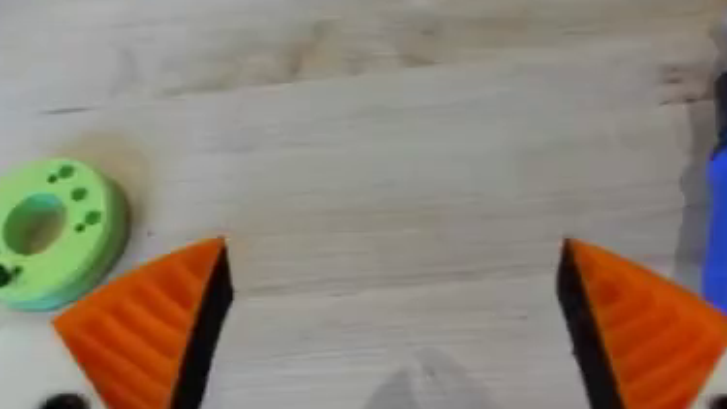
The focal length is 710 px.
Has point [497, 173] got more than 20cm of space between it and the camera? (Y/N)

Y

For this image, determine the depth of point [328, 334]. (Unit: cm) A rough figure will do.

35cm

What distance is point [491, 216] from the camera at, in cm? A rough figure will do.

37cm

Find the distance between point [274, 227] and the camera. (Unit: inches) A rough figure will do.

15in

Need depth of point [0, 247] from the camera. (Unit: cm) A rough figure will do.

39cm

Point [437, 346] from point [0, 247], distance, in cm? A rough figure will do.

24cm

